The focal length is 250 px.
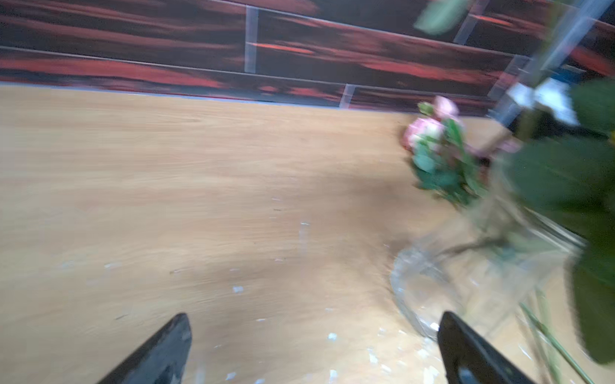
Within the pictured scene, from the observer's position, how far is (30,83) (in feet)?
1.307

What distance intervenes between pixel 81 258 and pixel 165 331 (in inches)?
9.78

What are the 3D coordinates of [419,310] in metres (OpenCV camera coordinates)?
(0.129, 0.127, 0.293)

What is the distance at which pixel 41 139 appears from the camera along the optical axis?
333mm

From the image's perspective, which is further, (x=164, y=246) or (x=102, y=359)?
(x=164, y=246)

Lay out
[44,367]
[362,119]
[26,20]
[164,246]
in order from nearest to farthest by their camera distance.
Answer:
[44,367], [164,246], [26,20], [362,119]

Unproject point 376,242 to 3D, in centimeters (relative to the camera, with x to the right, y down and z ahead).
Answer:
(9.4, 6.4, 34.1)

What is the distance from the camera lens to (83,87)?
16.59 inches

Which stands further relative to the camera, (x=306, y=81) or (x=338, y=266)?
(x=306, y=81)

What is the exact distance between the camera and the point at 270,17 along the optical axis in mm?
421

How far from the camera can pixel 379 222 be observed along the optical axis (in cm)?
36.6

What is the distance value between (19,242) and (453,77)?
79.6cm

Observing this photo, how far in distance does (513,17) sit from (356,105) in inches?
14.64

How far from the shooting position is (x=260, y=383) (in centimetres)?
22.0

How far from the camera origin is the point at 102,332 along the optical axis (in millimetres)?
218

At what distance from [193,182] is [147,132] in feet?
0.412

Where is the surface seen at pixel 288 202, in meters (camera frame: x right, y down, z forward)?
(-0.027, 0.014, 0.353)

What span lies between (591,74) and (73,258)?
3.227 feet

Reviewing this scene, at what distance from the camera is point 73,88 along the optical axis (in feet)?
1.359

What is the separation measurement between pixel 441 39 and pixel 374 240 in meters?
0.456

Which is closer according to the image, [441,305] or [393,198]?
[441,305]

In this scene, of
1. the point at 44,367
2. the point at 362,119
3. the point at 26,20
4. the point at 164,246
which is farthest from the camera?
the point at 362,119

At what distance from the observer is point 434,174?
44.2 centimetres
